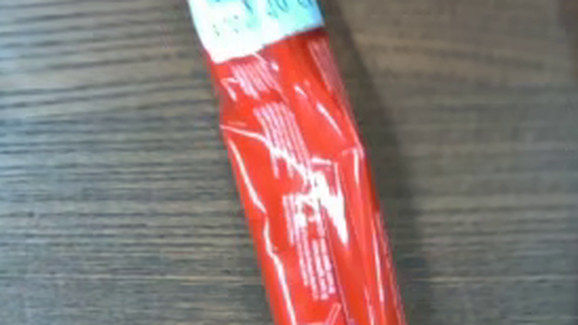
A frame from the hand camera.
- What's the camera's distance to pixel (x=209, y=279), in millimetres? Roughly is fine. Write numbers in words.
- one hundred fifty-nine millimetres
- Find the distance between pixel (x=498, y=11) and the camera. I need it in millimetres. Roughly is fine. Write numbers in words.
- one hundred fifty millimetres
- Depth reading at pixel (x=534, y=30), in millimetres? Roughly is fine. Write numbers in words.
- one hundred fifty millimetres
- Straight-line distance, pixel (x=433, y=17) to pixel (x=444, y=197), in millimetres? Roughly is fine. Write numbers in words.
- forty millimetres
